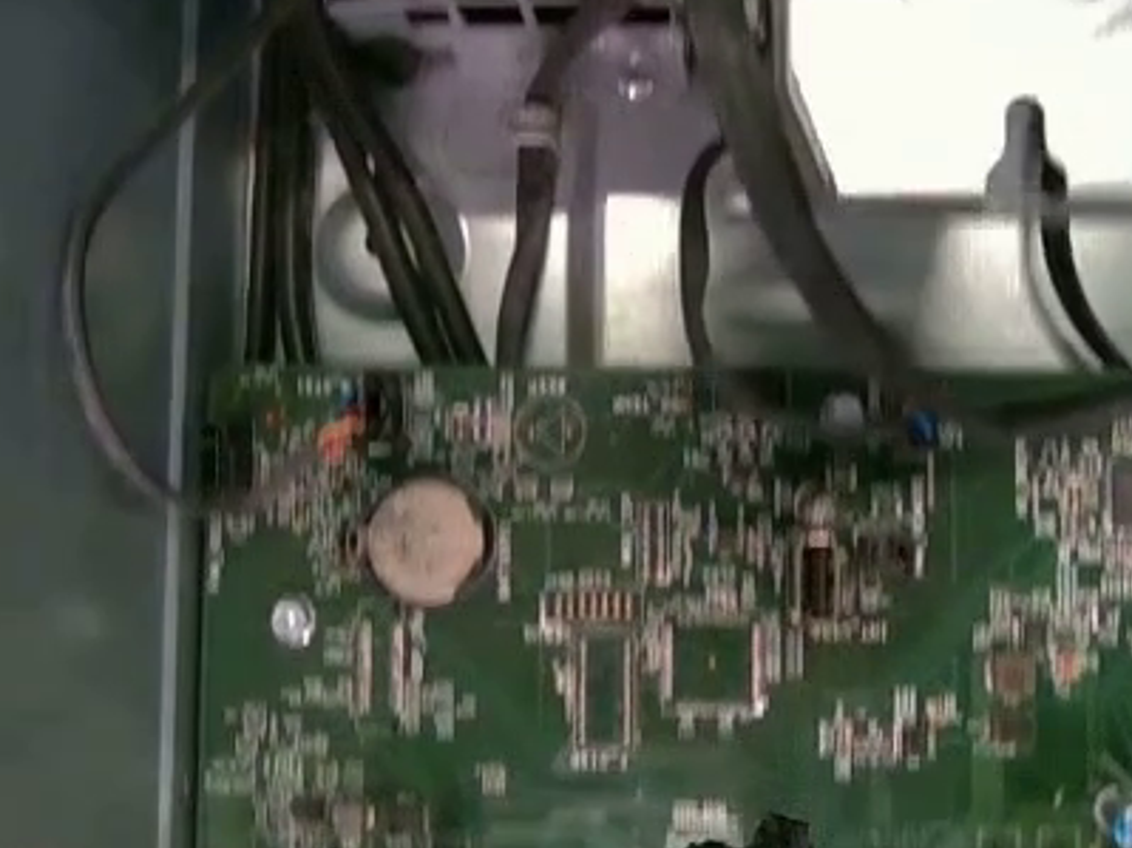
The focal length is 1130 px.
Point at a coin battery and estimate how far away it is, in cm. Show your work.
Location: (424, 543)
Opposite edges: (381, 585), (469, 497)
Apparent size = √((469 − 381)² + (585 − 497)²) = 124 px
Actual size ≈ 2.1 cm
Distance from the camera = focal length × actual size ÷ apparent size = 1130 × 2.1 ÷ 124 = 19.1 cm
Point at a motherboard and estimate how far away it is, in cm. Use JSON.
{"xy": [705, 667], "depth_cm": 19.6}
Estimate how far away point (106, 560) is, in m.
0.170
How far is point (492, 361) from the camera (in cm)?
21.5
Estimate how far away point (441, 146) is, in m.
0.218
